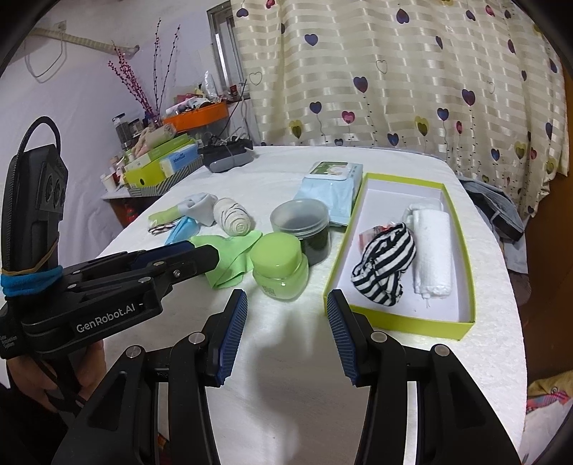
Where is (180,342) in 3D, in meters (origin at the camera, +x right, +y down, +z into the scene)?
(-0.040, 0.040, 0.072)

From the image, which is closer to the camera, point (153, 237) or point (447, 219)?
point (447, 219)

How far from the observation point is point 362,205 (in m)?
0.35

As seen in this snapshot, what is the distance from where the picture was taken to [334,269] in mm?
221

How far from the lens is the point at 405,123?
2.009 ft

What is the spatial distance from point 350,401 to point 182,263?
0.17 metres

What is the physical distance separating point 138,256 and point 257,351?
0.14m

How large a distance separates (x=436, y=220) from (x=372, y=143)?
65.8 centimetres

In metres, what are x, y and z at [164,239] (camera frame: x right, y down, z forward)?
(-0.229, 0.000, 0.375)

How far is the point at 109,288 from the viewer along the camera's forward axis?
81 mm

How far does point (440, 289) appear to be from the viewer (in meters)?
0.17

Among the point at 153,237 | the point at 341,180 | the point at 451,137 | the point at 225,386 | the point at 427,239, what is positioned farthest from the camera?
the point at 451,137

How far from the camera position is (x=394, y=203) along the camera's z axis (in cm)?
33.7

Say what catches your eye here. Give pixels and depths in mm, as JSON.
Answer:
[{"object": "lime-green box", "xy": [394, 322], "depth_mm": 169}, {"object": "striped cloth", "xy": [387, 265], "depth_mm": 180}, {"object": "rolled white towel", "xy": [432, 250], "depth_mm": 193}]

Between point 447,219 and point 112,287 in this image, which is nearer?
point 112,287

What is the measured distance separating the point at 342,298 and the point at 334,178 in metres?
0.22

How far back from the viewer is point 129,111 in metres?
0.88

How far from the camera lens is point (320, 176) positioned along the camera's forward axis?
0.992 feet
